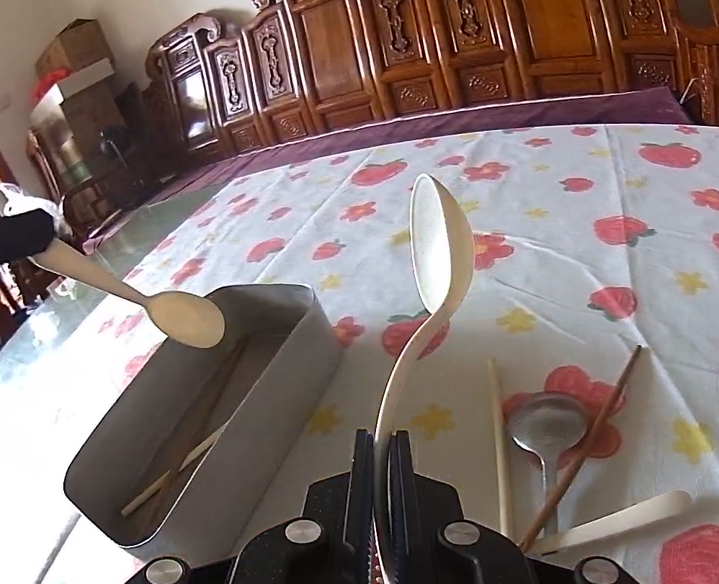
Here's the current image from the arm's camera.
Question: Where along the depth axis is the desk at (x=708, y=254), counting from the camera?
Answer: Roughly 27cm.

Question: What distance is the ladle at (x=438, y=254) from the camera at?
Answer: Close to 15cm.

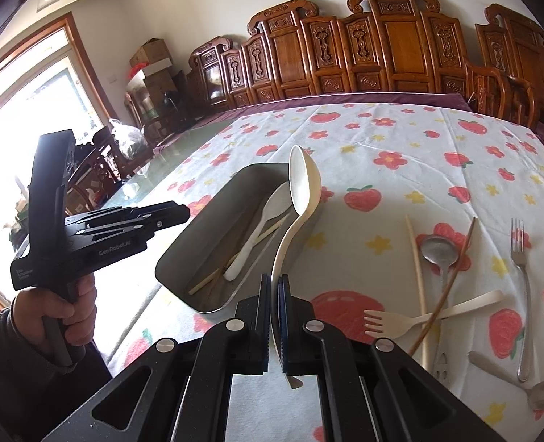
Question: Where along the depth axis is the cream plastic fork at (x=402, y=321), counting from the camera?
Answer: Roughly 15cm.

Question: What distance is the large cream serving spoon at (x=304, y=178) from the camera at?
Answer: Close to 15cm.

